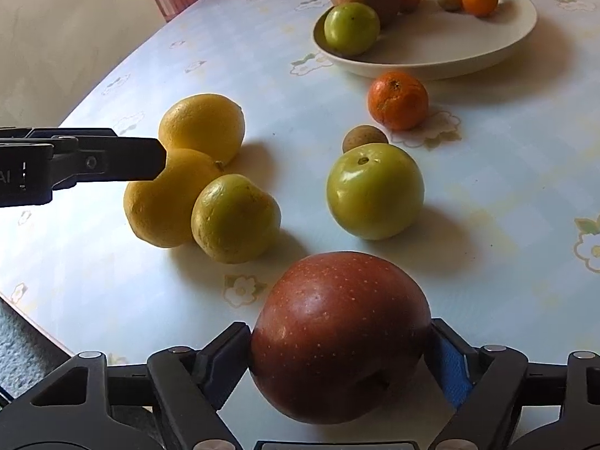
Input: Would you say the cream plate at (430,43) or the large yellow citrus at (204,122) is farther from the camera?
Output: The cream plate is more distant.
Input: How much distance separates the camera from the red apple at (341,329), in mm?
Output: It's about 112 mm away.
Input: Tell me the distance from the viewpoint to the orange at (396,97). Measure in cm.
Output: Approximately 23.9 cm.
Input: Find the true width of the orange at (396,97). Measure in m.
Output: I'd estimate 0.038 m.
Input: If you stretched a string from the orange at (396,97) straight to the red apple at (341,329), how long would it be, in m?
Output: Around 0.170 m.
